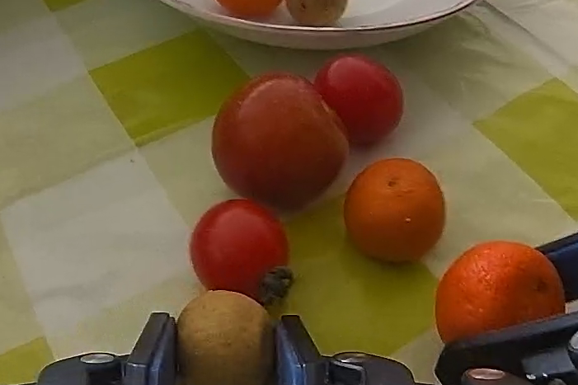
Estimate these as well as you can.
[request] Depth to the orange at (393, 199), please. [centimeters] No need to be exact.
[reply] 18cm
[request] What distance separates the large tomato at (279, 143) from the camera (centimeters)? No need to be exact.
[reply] 19cm
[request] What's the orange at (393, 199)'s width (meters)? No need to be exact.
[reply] 0.03m
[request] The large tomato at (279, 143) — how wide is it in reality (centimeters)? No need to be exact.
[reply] 4cm
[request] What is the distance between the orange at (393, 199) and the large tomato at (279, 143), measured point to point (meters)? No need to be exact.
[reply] 0.04m
